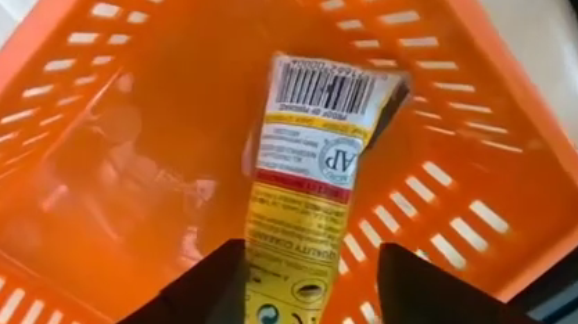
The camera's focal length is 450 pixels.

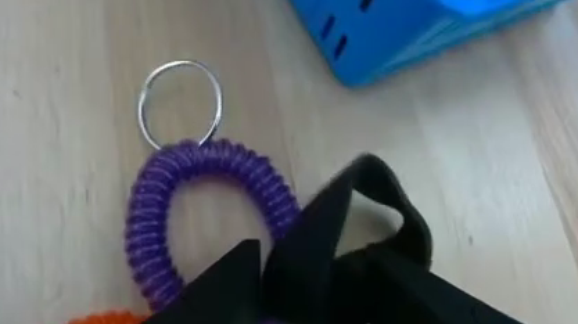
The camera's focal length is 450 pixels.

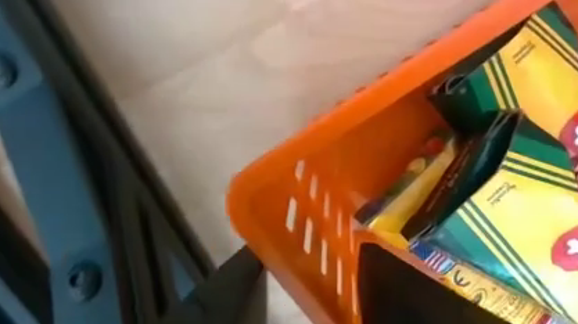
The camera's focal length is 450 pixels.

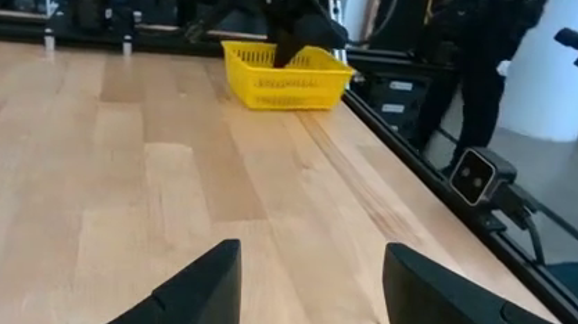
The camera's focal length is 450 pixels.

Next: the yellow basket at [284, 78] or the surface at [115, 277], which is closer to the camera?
surface at [115, 277]
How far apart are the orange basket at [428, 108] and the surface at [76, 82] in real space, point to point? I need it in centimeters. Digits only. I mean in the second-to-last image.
10.8
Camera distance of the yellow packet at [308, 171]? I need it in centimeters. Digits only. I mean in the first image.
9.8
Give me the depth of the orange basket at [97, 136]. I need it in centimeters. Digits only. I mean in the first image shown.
14.8
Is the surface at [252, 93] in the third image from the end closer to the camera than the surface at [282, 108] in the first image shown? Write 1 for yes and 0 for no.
0
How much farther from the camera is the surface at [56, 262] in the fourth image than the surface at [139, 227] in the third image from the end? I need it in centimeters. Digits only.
15.1
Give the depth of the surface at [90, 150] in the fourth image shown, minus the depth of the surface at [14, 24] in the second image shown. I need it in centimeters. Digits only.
25.5
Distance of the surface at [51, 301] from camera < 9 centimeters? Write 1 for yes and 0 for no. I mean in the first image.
0
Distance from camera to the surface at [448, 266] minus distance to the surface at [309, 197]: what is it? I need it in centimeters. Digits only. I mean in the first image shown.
4.9
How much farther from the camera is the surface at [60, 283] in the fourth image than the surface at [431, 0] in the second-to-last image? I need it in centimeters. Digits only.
12.6
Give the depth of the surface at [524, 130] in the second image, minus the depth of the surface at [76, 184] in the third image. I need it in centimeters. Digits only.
9.1
